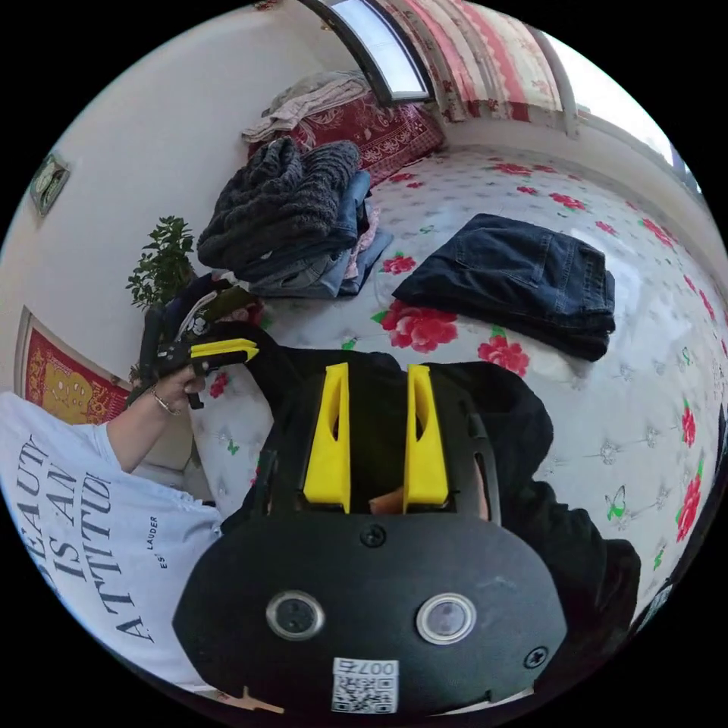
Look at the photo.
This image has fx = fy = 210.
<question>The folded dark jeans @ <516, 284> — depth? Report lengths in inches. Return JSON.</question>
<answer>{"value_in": 10.0}</answer>
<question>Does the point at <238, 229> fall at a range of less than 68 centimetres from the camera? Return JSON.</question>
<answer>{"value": true}</answer>
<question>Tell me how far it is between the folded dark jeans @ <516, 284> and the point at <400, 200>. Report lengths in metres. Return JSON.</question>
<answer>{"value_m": 0.604}</answer>
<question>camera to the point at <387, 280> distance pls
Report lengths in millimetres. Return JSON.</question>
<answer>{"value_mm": 427}</answer>
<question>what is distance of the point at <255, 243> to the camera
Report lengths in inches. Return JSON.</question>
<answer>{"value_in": 11.8}</answer>
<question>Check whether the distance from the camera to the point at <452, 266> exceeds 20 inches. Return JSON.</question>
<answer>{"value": false}</answer>
